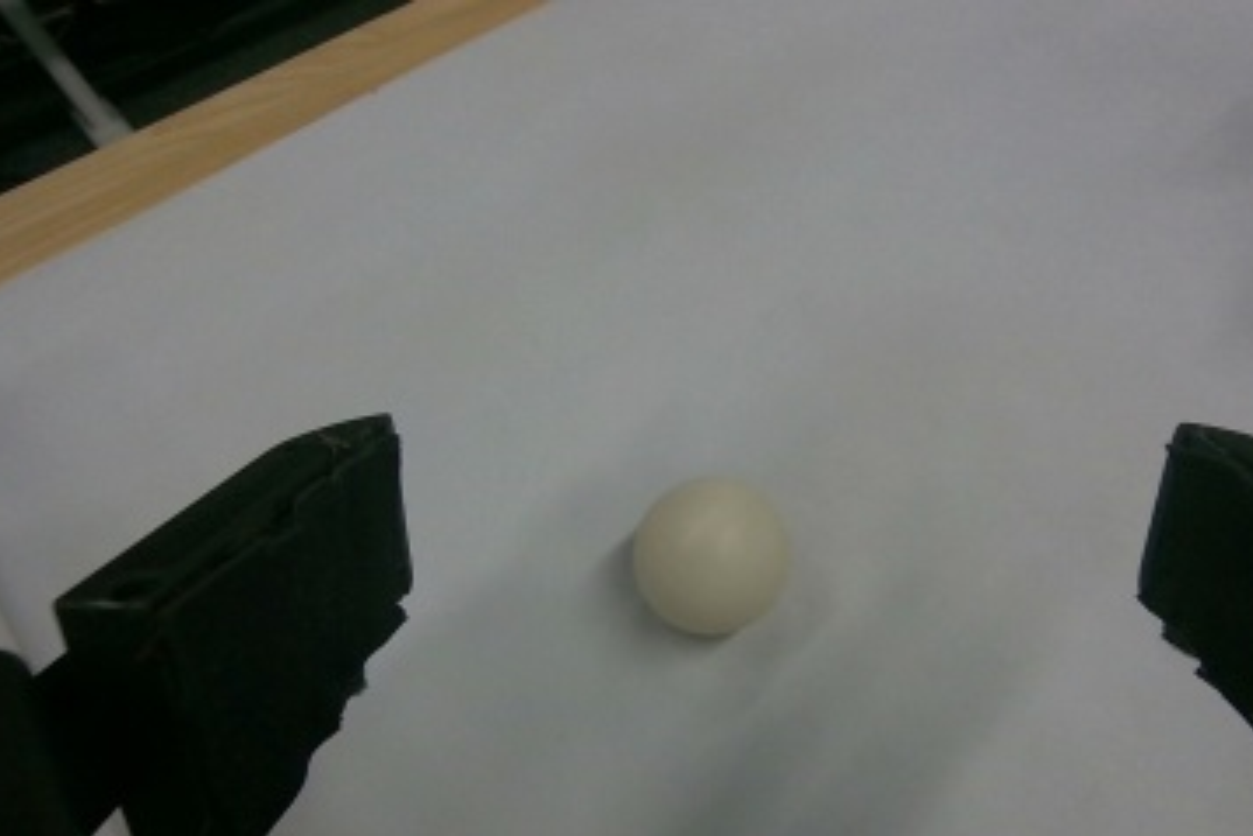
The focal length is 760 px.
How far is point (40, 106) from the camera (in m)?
1.48
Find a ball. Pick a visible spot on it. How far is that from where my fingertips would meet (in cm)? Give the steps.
Where the fingertips would meet: pixel (768, 470), depth ≈ 11.4 cm
Ball: pixel (712, 550), depth ≈ 18.4 cm
Forward = object depth − fingertip depth = 18.4 − 11.4 = 7.0 cm
Right of the fingertips ≈ -0.8 cm
Down from the fingertips ≈ 2.4 cm
Distance = √(forward² + right² + down²) = √(7.0² + (-0.8)² + 2.4²) = 7.4 cm
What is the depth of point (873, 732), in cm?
19.2
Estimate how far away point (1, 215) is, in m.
0.33
